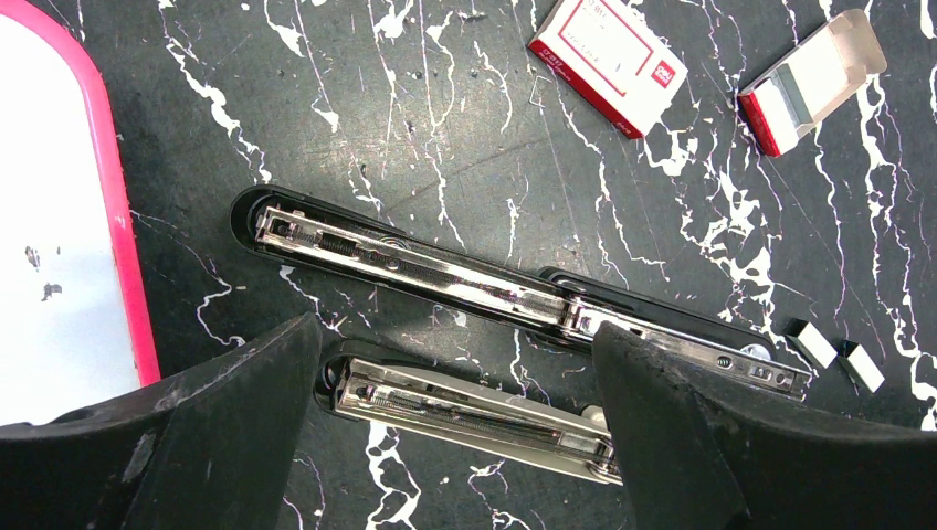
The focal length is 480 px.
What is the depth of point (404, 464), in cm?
22.9
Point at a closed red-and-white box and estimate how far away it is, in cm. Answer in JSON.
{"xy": [607, 64], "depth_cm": 21.3}
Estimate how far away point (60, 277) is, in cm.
13.0
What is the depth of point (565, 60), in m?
0.208
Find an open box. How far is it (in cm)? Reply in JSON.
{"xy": [810, 81], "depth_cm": 24.6}
